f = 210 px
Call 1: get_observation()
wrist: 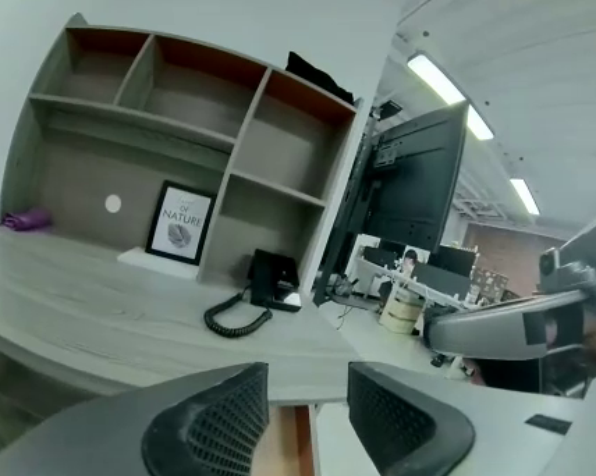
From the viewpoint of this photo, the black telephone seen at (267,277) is 0.50 meters away.
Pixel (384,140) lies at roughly 1.13 meters from the camera.
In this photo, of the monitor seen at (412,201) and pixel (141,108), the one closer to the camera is pixel (141,108).
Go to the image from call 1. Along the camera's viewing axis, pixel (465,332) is 0.10 meters out.
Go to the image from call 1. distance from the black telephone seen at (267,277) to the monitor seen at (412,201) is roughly 0.72 meters
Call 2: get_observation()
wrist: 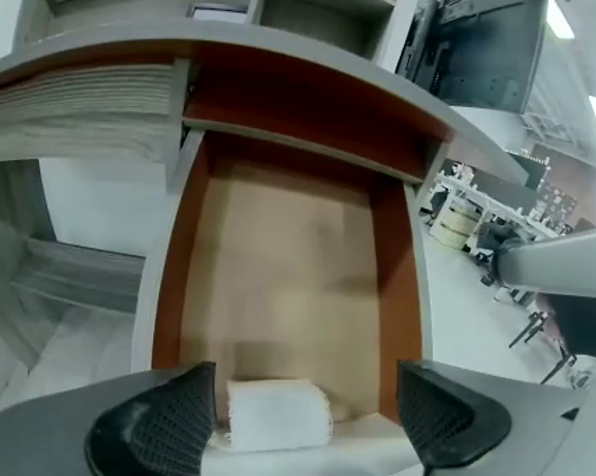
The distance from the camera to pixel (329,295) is 0.19 meters.
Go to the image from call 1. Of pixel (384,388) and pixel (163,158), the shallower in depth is pixel (384,388).
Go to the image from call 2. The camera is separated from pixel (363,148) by 0.16 meters.
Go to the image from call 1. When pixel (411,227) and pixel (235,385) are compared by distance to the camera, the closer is pixel (235,385).
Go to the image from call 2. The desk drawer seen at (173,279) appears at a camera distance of 0.12 meters.
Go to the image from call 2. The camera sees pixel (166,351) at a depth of 0.11 meters.
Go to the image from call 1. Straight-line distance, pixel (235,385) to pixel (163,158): 0.62 meters.
